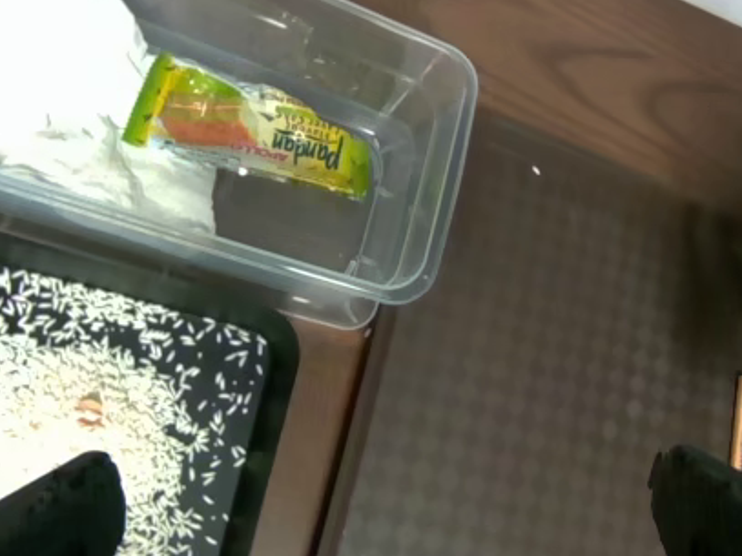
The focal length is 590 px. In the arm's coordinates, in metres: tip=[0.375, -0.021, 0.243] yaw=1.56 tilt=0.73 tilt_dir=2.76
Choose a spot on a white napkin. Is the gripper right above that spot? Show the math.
White napkin: pixel (61, 59)
Spot straight below the gripper: (237, 423)
Gap right in the picture ≈ -0.104 m
Gap up in the picture ≈ 0.180 m
Picture right, in the arm's axes = (cos(yaw), sin(yaw)) = (cos(1.56), sin(1.56)) = (0.011, 1.000)
Picture up, in the arm's axes = (-sin(yaw), cos(yaw)) = (-1.000, 0.011)
Move = gap right × picture right + gap up × picture up = -0.104 × (0.011, 1.000) + 0.180 × (-1.000, 0.011) = (-0.181, -0.102) m
Goal = tip + move = (0.375, -0.021) + (-0.181, -0.102) = (0.194, -0.123) m
Distance to move = √((-0.181)² + (-0.102)²) = 0.208 m
Lined up (within 0.02 m)? 0.208 ≥ 0.02, so no
